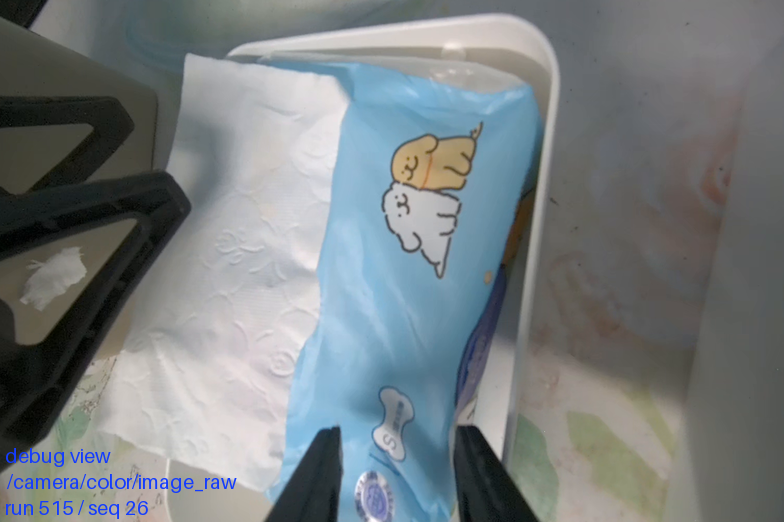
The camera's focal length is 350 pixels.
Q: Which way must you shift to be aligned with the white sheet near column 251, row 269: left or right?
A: left
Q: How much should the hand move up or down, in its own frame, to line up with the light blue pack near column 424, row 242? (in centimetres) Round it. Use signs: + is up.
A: 4
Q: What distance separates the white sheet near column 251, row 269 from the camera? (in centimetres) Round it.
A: 12
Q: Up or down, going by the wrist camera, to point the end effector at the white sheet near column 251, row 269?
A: up
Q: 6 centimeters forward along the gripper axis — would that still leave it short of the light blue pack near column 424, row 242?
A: No
